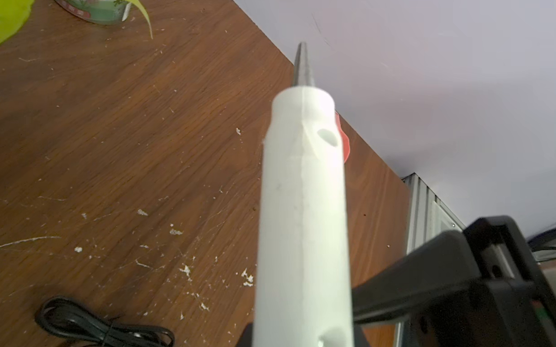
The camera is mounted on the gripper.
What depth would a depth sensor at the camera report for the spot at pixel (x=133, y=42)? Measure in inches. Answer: 14.6 inches
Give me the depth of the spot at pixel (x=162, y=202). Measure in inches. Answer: 12.4 inches
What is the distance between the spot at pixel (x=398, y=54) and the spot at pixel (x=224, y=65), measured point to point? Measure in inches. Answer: 11.9 inches
